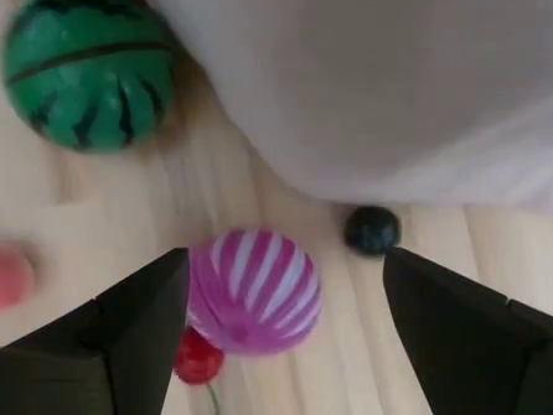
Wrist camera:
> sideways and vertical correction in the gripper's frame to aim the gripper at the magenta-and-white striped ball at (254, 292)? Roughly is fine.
left by 1 centimetre, down by 3 centimetres
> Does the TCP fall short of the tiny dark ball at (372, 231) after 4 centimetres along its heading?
yes
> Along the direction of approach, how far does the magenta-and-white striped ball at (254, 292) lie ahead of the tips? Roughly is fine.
3 centimetres
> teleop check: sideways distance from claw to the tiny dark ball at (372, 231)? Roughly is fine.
right by 4 centimetres
